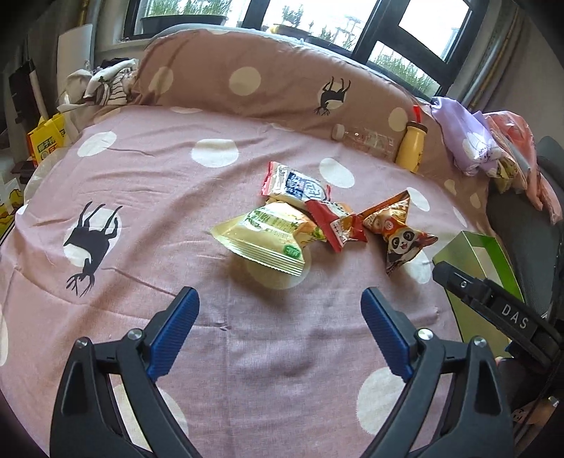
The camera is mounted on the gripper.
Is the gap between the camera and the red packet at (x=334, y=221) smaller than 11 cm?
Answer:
no
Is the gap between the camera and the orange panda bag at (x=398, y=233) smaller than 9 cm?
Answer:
no
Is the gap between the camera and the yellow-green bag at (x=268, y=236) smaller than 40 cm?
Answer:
yes
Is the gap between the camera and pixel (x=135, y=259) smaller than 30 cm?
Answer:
yes
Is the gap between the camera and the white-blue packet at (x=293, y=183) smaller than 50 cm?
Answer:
yes
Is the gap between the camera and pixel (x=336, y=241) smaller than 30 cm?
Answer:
yes
